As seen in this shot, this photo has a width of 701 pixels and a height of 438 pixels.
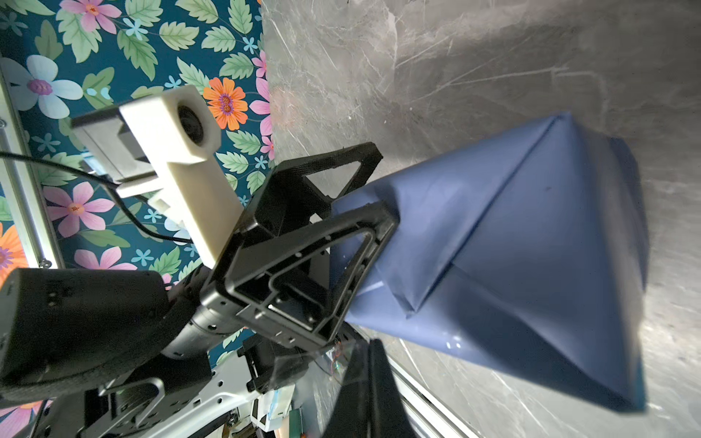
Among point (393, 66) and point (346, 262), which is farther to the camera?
point (393, 66)

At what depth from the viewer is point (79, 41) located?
41.5 cm

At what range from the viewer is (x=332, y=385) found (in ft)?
1.65

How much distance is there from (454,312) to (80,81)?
0.67 m

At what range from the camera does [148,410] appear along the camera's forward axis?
17.7 centimetres

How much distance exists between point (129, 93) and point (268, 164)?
28.4 cm

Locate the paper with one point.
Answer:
[531, 246]

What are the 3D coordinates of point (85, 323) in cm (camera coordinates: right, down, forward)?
(-14.5, 5.3, 12.5)

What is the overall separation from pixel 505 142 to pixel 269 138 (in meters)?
0.66

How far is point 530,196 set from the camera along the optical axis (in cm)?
7.3

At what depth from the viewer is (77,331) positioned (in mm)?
122

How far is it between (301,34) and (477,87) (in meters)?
0.33

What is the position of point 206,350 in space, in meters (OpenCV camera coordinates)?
(-0.123, 0.099, 0.186)

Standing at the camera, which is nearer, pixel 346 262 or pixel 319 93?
pixel 346 262

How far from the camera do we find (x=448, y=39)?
21.8cm

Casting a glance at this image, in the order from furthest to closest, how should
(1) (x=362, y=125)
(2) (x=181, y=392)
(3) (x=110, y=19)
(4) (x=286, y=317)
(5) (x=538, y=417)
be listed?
(3) (x=110, y=19) → (1) (x=362, y=125) → (5) (x=538, y=417) → (2) (x=181, y=392) → (4) (x=286, y=317)

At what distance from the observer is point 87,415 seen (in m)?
0.18

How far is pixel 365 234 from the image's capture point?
0.403 ft
